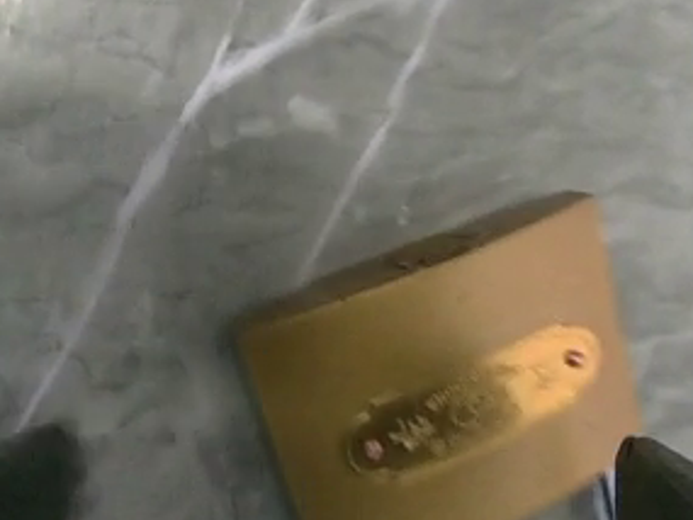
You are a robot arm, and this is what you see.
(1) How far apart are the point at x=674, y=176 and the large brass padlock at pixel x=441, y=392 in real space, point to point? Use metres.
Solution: About 0.068 m.
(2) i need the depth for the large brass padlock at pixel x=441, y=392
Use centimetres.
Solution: About 15.7 cm.
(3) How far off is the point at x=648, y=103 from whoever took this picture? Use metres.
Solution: About 0.182 m.
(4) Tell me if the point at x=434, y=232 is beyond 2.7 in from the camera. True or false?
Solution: True.
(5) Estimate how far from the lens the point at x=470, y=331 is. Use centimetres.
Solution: About 15.8 cm.
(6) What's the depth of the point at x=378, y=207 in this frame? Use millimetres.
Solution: About 166 mm.
